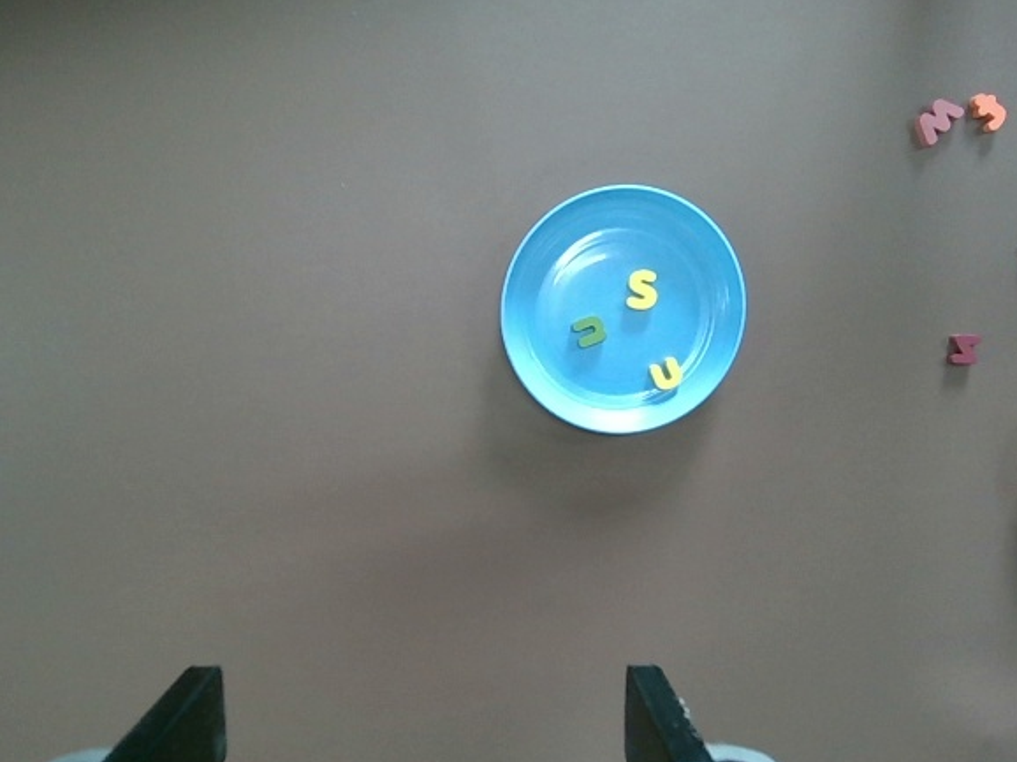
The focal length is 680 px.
the blue plate seen at <623, 284>, width
a. 48 mm
b. 195 mm
c. 392 mm
d. 97 mm
b
Find the distance between the blue plate seen at <623, 284> and the camera.
a. 1185 mm
b. 384 mm
c. 559 mm
d. 814 mm
c
